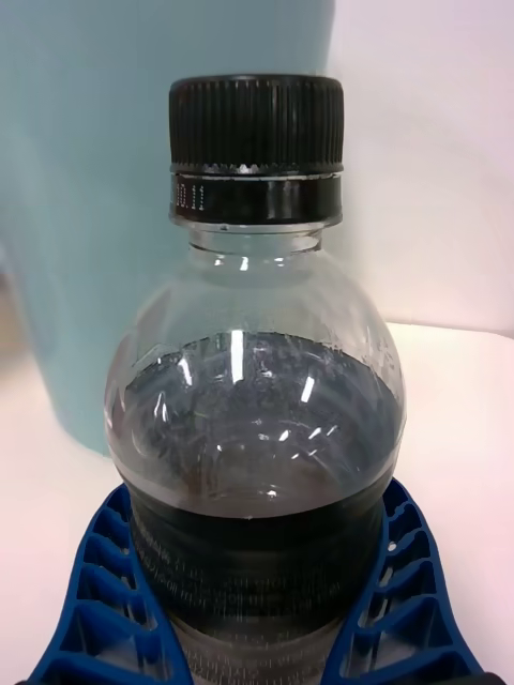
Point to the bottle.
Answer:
[258, 429]

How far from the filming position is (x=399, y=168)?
0.978 ft

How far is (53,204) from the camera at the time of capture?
0.496ft

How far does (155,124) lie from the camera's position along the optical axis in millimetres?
134

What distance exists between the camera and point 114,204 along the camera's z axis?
14.9 cm

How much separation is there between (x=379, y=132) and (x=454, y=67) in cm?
5.4

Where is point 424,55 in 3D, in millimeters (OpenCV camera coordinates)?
(106, -179, 256)

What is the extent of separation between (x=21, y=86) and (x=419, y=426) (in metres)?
0.27

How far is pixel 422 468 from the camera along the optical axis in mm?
245

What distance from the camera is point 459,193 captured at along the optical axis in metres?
0.30

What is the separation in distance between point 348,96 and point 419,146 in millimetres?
59

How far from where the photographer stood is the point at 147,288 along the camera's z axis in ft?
0.56

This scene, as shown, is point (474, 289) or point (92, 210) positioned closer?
point (92, 210)

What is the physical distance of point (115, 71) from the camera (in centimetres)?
12.3

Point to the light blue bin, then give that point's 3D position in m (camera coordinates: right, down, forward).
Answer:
(96,214), at (-0.056, -0.047, 0.151)

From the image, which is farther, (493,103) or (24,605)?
(493,103)

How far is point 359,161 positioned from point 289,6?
17.5 centimetres

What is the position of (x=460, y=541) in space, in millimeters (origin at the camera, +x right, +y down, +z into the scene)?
(105, 98, 209)

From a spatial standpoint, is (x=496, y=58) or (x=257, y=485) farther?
(x=496, y=58)
